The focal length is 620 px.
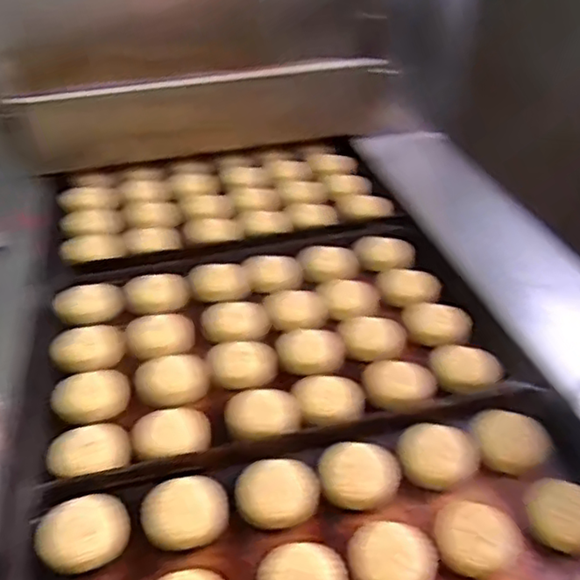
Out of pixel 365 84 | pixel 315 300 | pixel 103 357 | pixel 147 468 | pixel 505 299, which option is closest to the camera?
pixel 147 468

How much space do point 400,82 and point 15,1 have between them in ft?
2.396

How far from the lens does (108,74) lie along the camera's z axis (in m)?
1.123

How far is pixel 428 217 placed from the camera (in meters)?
1.083

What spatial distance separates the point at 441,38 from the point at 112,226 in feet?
2.556

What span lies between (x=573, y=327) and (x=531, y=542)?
0.351 meters

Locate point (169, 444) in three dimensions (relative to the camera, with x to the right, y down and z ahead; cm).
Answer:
(-13.9, 17.9, 71.8)

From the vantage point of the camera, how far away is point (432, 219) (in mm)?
1082

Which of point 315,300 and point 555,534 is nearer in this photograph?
point 555,534

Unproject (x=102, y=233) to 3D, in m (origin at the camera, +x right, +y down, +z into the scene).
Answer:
(-0.320, -0.097, 1.061)

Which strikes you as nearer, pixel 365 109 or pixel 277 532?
pixel 277 532

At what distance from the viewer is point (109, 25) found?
1.092 meters

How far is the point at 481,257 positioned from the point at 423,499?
58.1 cm

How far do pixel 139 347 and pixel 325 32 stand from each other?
2.351 ft

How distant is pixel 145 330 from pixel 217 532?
1.037 ft

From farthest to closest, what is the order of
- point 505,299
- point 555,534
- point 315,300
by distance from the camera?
1. point 505,299
2. point 315,300
3. point 555,534

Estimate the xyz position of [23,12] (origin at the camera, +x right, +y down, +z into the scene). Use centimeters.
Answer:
(-45.7, -47.5, 106.5)

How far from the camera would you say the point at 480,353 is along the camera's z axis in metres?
0.806

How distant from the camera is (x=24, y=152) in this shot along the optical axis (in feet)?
3.733

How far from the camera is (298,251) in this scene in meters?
1.006

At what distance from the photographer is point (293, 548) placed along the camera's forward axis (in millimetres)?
587

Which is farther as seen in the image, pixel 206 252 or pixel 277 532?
pixel 206 252

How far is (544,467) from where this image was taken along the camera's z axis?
68.1cm
